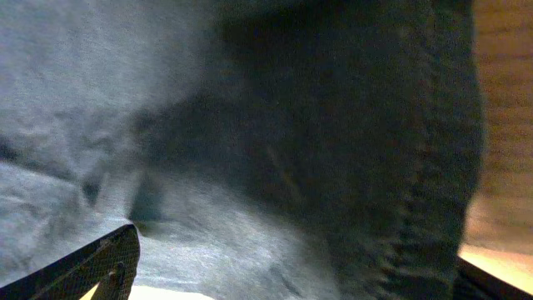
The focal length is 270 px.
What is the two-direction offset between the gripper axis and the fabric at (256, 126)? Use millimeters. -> left 3 millimeters / up 40 millimeters
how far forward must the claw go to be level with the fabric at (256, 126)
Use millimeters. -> 13 millimeters
